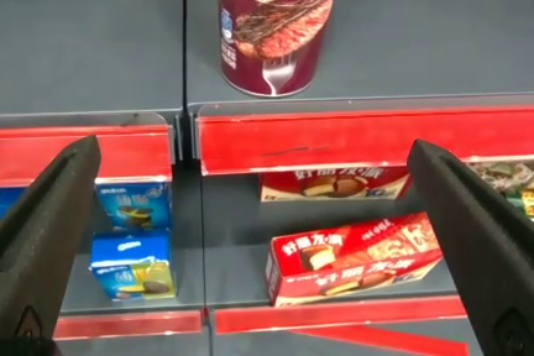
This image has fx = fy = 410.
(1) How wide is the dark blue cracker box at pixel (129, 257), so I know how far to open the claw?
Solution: 9.2 cm
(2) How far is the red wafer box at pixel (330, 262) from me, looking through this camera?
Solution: 49.3 cm
